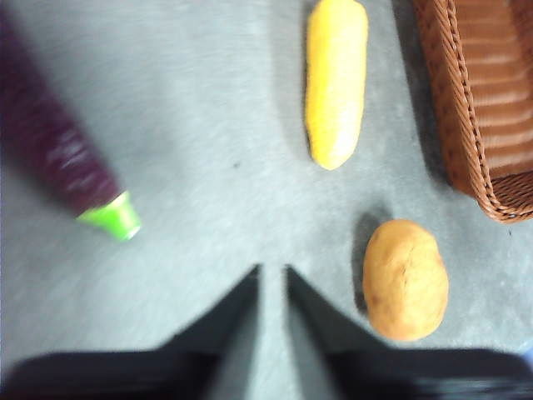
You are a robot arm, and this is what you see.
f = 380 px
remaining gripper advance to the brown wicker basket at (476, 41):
309 millimetres
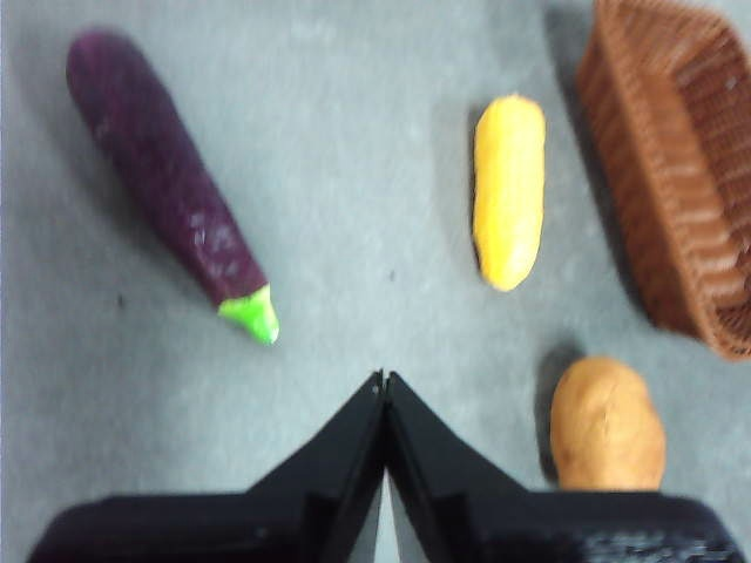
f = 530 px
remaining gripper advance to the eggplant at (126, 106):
138 millimetres
